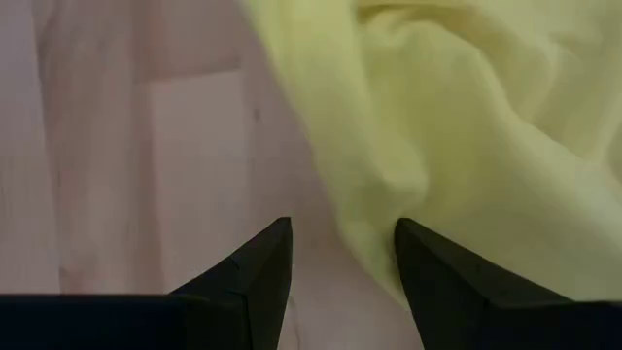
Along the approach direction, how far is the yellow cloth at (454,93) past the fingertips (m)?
0.020m
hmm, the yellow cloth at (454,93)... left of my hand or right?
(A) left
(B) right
(B)
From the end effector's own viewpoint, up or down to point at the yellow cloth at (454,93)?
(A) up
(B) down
(A)
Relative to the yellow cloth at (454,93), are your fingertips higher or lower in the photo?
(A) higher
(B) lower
(B)
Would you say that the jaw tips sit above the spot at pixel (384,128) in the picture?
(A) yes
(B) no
(B)
